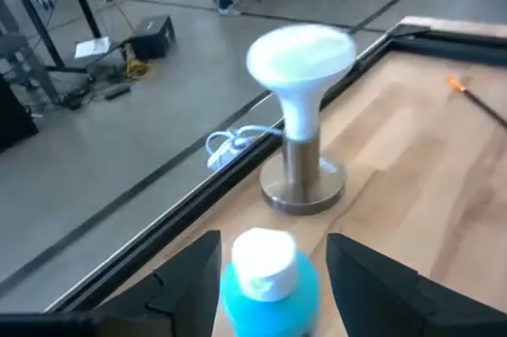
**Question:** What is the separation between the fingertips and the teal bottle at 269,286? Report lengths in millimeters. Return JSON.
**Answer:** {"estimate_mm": 15}

